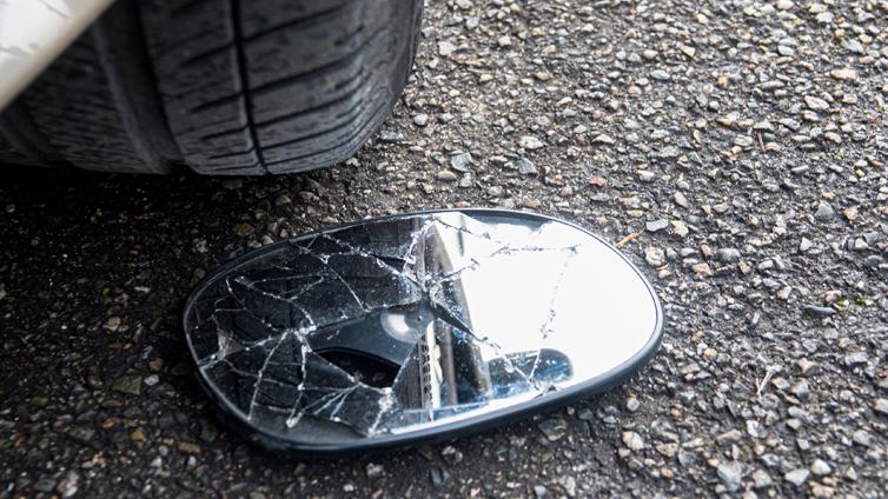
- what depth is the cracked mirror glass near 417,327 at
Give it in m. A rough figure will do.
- About 0.53 m
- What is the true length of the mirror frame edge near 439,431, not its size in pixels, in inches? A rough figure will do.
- About 6 in
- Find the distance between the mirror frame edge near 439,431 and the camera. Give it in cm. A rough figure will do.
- About 49 cm
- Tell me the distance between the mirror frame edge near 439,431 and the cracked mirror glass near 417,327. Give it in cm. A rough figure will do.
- About 5 cm
